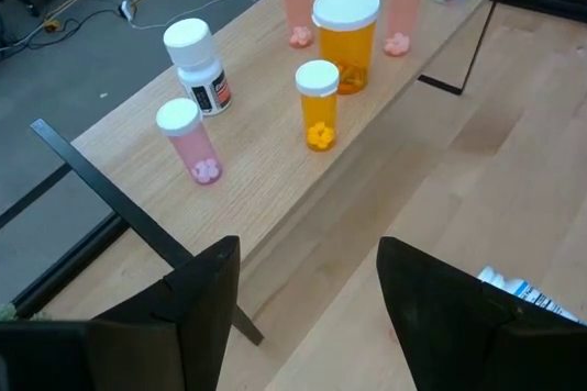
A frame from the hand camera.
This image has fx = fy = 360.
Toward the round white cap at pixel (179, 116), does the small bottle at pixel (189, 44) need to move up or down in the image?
down
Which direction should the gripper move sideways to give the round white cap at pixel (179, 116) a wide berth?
right
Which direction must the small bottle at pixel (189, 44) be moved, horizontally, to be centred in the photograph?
right
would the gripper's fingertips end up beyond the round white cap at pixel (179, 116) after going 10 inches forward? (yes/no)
yes
